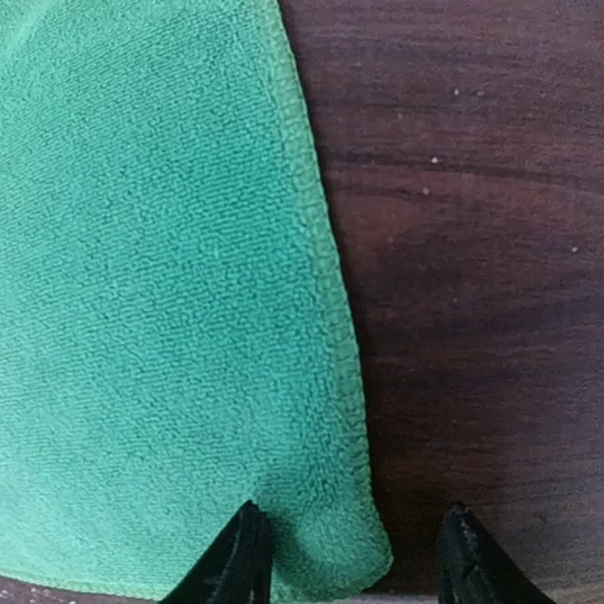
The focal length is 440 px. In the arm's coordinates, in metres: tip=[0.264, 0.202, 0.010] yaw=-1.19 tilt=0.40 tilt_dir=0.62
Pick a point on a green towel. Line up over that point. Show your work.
Green towel: at (139, 362)
Going straight down, the gripper lands at: (352, 524)
Gap right in the picture ≈ -0.049 m
Gap up in the picture ≈ 0.038 m
Picture right, in the arm's axes = (cos(yaw), sin(yaw)) = (cos(-1.19), sin(-1.19)) = (0.372, -0.928)
Picture up, in the arm's axes = (-sin(yaw), cos(yaw)) = (0.928, 0.372)
Move = gap right × picture right + gap up × picture up = -0.049 × (0.372, -0.928) + 0.038 × (0.928, 0.372) = (0.017, 0.060) m
New position = tip + move = (0.264, 0.202) + (0.017, 0.060) = (0.281, 0.262) m
Length of the move = √(0.017² + 0.060²) = 0.062 m
Already lined up (within 0.02 m)? 0.062 ≥ 0.02, so no
